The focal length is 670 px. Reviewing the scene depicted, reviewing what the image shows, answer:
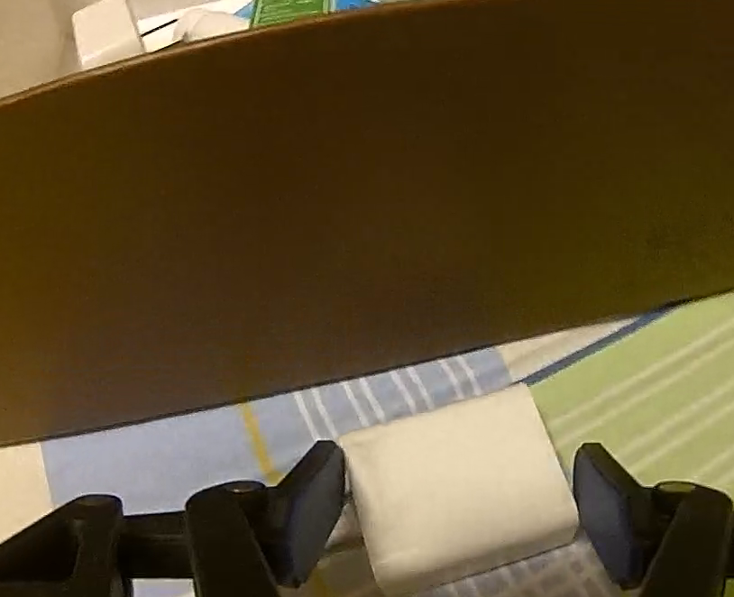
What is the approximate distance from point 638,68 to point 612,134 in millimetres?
18

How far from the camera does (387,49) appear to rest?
110 mm

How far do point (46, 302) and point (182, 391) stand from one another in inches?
2.16

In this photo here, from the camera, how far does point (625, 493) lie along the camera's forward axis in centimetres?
10.9

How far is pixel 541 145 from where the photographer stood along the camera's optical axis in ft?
0.439

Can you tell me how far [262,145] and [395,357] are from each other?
0.091 metres

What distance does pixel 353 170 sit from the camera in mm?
132

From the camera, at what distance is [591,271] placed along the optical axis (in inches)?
6.99

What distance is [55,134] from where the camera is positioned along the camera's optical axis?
110 mm

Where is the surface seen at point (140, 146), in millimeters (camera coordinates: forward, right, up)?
(117, -42, 27)

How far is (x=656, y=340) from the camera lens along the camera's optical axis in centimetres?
19.7

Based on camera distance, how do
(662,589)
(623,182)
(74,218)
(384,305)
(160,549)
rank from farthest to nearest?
(384,305), (623,182), (74,218), (160,549), (662,589)

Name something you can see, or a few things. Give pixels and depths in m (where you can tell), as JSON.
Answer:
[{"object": "brown cardboard box", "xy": [387, 190], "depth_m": 0.138}, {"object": "white rectangular block", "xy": [459, 497], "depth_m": 0.150}, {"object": "small green-blue carton", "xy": [297, 1]}, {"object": "white box", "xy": [107, 28], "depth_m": 0.249}]

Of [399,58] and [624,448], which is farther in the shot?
[624,448]

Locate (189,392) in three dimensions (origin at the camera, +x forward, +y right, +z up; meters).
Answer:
(0.190, -0.052, -0.027)

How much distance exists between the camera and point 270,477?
0.610ft

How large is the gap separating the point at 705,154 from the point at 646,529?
0.306 ft

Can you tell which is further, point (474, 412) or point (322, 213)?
point (474, 412)
